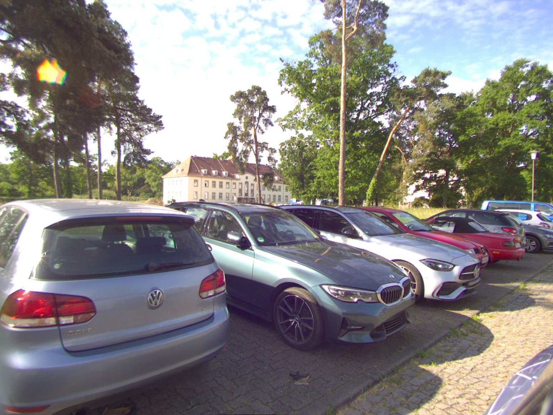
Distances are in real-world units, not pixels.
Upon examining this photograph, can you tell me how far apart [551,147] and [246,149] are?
2114 inches

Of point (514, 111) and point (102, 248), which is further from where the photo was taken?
point (514, 111)

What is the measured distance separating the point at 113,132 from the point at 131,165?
6675 millimetres

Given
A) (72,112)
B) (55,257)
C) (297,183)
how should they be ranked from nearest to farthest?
(55,257)
(72,112)
(297,183)

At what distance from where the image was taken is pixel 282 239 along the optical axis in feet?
15.5

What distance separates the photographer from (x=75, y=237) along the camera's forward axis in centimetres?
226

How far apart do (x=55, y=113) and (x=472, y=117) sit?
193ft

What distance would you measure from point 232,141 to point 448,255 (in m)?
55.8

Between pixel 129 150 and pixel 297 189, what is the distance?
40682mm

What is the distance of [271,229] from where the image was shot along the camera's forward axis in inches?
237

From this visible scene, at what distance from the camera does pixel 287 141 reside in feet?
261

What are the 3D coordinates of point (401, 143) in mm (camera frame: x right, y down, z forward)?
(17521, -8624, 49584)

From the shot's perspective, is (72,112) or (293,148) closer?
(72,112)

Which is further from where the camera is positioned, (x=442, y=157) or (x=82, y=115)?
(x=442, y=157)

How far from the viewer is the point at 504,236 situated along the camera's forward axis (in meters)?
8.99

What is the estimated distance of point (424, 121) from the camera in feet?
152

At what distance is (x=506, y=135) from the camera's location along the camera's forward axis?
233 feet

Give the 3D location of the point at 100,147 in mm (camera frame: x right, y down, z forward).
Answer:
(-17730, -5813, 33251)

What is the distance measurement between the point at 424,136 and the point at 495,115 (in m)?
26.8

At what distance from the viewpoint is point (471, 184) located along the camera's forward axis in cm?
6682

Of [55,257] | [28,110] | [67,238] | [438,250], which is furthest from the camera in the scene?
[28,110]

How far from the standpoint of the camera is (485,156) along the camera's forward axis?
2621 inches

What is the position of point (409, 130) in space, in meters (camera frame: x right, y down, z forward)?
(18.62, -10.47, 49.80)
